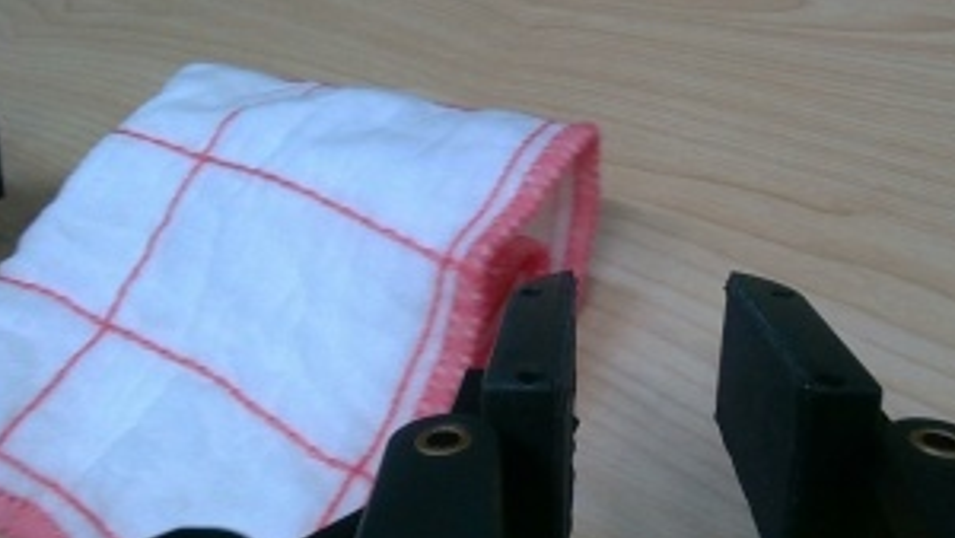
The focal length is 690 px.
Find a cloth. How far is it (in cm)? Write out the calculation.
Pixel: (233, 313)
Edge pixels: (3, 533), (464, 108)
Size in pixels = sqrt((464 - 3)**2 + (533 - 108)**2) = 627 px
True size ~ 13.0 cm
Distance from the camera = focal length * true size / size in pixels = 690 * 13.0 / 627 = 14.3 cm
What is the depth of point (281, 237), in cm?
15.3
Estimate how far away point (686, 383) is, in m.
0.15
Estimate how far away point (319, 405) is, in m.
0.14
